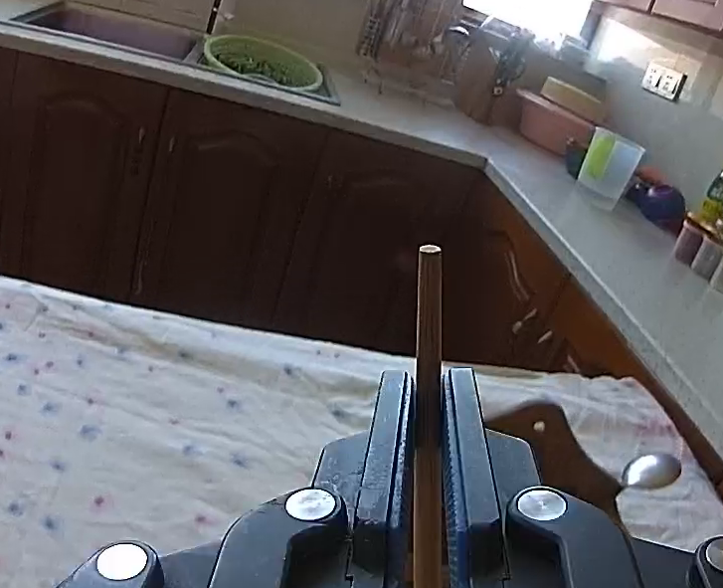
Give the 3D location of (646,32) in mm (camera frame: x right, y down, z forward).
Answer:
(898, -820, 1668)

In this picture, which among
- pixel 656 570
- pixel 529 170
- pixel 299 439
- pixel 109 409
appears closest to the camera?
pixel 656 570

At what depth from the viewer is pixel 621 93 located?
5.776 feet

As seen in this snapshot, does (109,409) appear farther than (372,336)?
No

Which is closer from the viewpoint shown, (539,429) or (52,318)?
(539,429)

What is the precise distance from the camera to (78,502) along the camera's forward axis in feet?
1.21

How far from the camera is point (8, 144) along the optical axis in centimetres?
116.7

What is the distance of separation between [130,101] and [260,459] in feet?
3.16

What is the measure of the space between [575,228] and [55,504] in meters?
0.98

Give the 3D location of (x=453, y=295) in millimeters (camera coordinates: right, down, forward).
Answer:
(205, 5, 1364)

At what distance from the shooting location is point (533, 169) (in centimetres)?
140.9

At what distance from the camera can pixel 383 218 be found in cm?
139.3

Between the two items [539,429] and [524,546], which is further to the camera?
[539,429]

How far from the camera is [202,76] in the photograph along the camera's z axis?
3.881ft

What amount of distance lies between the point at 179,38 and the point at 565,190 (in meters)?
1.04

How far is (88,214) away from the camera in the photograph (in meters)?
1.28

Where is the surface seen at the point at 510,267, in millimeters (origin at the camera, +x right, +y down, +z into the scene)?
(286, -50, 1160)

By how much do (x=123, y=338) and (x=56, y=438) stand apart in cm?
13.3

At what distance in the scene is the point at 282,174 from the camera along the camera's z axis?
130.7cm

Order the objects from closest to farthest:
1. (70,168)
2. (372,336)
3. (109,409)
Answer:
(109,409) → (70,168) → (372,336)

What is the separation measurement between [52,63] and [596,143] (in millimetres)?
1169

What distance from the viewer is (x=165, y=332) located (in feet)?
1.80

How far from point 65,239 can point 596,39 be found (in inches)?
71.39
